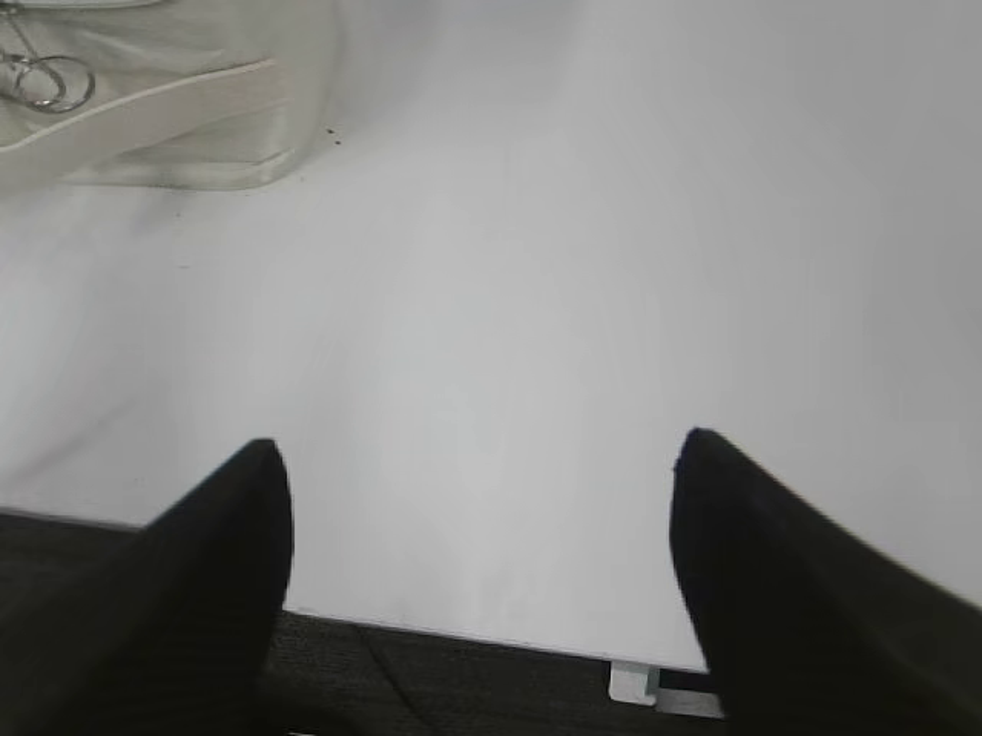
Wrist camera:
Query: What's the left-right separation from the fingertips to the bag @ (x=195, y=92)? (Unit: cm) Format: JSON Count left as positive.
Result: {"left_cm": 12.1}
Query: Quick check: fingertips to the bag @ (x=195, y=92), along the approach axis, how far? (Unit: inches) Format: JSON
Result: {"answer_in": 9.7}
